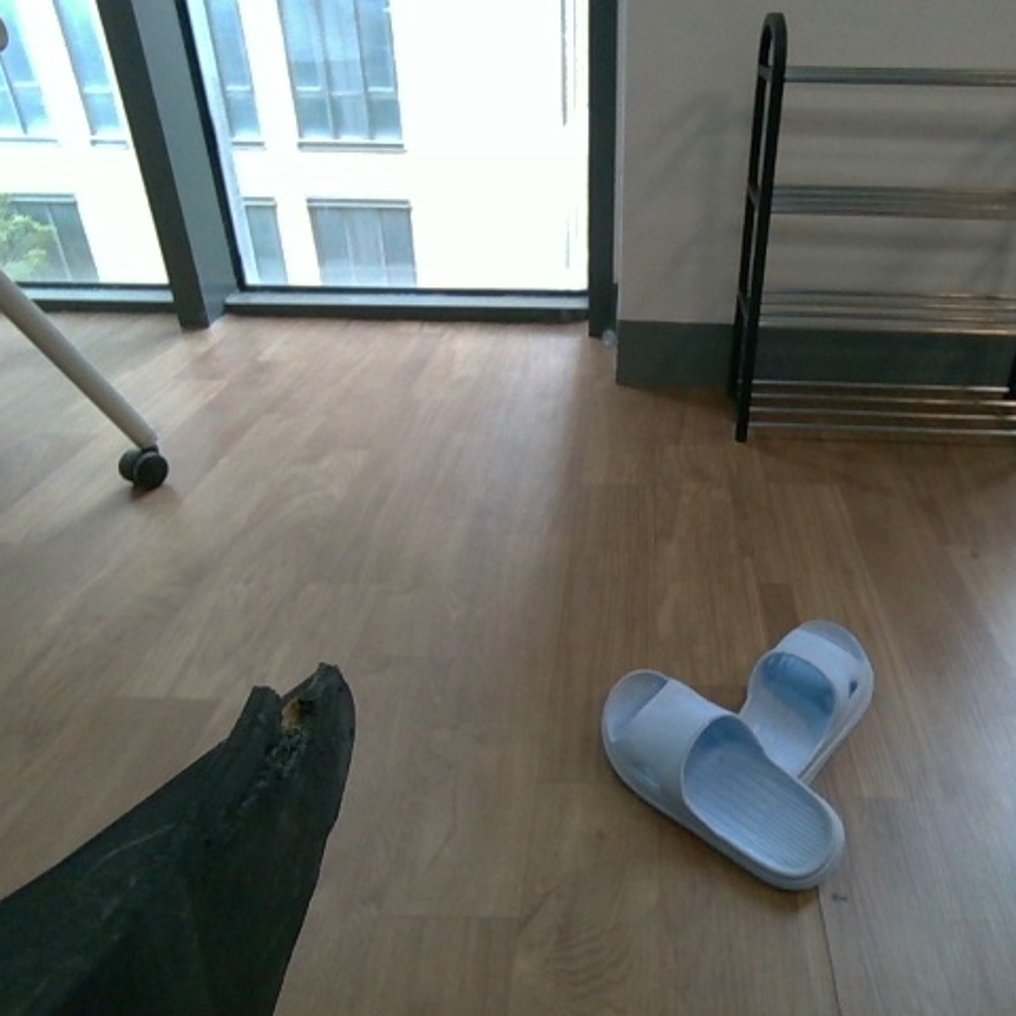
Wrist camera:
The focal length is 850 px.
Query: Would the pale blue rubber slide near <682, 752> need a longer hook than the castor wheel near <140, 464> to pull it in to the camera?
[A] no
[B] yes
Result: A
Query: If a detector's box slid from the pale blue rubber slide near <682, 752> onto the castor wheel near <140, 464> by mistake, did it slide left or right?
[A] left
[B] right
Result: A
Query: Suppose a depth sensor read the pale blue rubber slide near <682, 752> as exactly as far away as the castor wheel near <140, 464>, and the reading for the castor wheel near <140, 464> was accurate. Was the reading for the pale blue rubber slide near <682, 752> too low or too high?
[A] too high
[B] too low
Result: A
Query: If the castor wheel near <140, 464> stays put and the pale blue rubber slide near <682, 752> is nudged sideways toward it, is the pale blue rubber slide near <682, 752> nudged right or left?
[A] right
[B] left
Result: B
